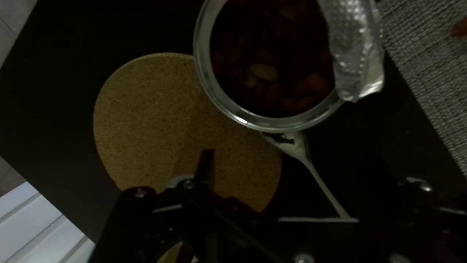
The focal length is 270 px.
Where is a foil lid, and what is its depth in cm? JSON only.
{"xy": [352, 17], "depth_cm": 12.1}
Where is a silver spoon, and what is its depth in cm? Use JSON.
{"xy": [289, 141], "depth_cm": 20.6}
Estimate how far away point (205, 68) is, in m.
0.151
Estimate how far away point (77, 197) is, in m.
0.327
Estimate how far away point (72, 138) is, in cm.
28.6
